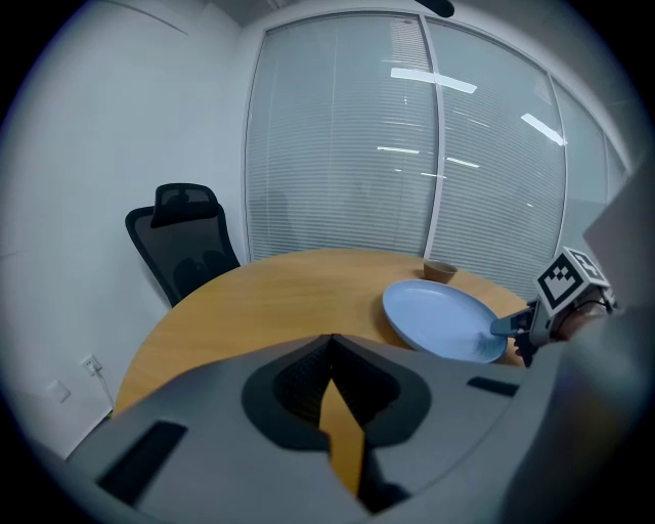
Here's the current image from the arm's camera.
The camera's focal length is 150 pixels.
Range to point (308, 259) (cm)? I'd estimate 55.8 centimetres.
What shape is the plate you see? The plate is round.
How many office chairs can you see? There is one office chair.
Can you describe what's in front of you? A light wooden table holds a pale blue plate and a small brown bowl, with a black mesh office chair by a white wall, glass panels with blinds behind, and another gripper with a black-and-white marker cube reaching toward the plate.
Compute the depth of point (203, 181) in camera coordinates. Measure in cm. Its depth is about 70.6 centimetres.
